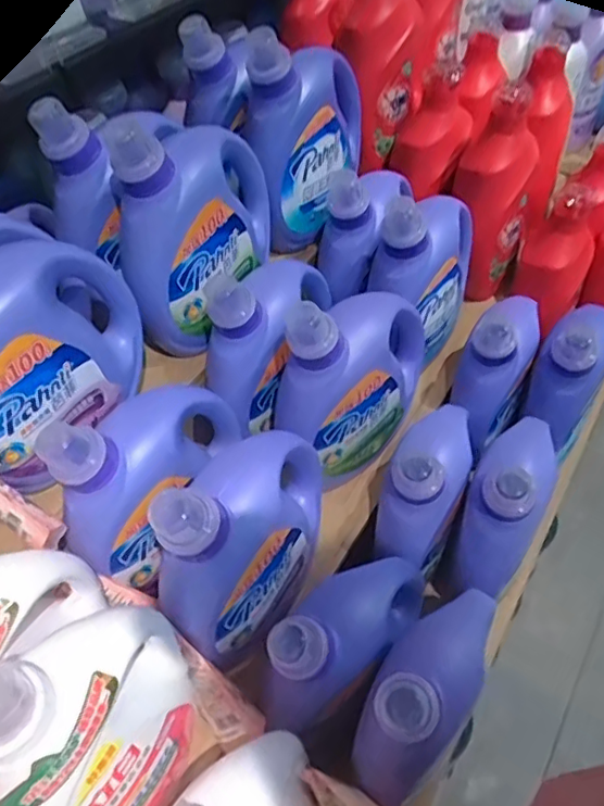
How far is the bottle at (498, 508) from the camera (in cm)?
81.9
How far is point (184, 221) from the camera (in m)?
0.728
